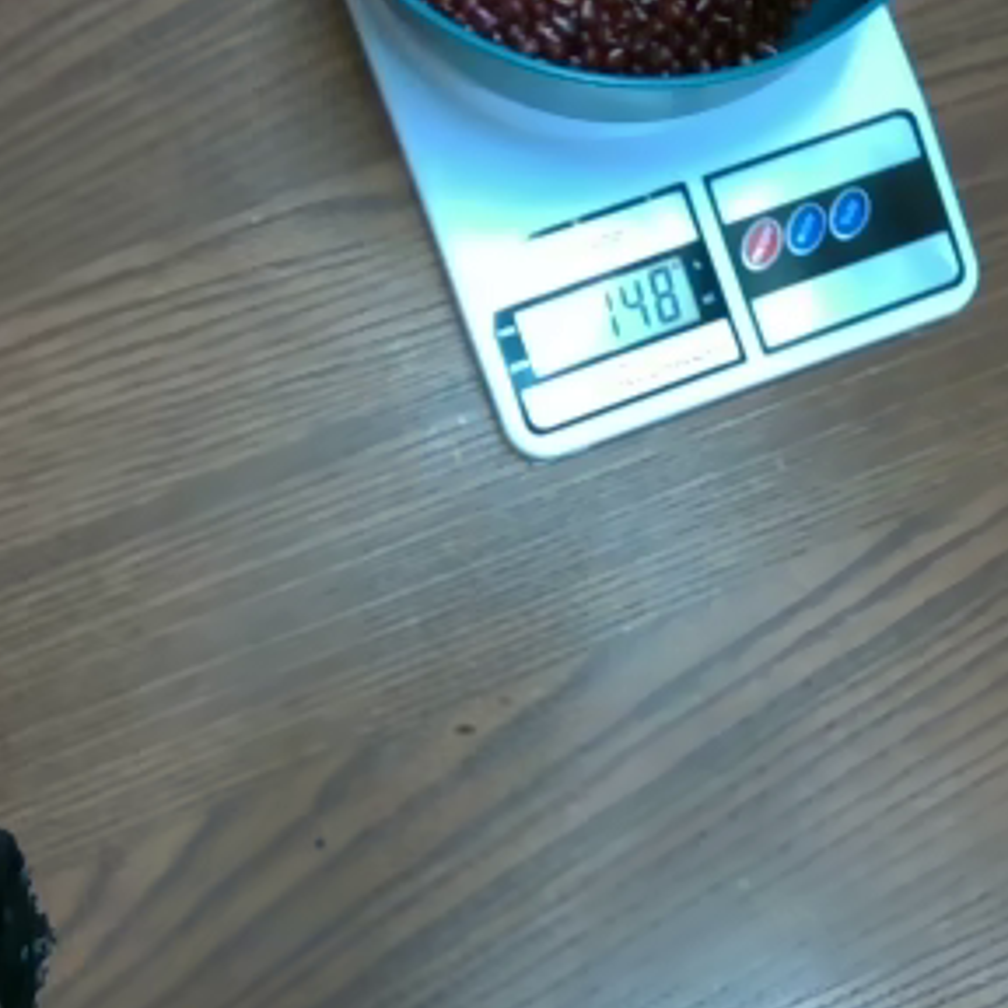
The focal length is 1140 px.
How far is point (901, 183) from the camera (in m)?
0.341
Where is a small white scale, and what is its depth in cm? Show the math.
Position in the image: (684, 253)
Endpoints: (428, 215), (902, 44)
Span in the image = sqrt((902 - 428)^2 + (215 - 44)^2) = 504 px
Physical span ≈ 15.2 cm
Distance = focal length * physical span / span in the image = 1140 * 15.2 / 504 = 34.4 cm
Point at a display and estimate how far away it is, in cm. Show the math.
Position in the image: (624, 313)
Endpoints: (527, 345), (692, 287)
Span in the image = sqrt((692 - 527)^2 + (345 - 287)^2) = 175 px
Physical span ≈ 5.2 cm
Distance = focal length * physical span / span in the image = 1140 * 5.2 / 175 = 33.9 cm
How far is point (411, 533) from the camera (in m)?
0.340
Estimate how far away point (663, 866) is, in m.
0.338
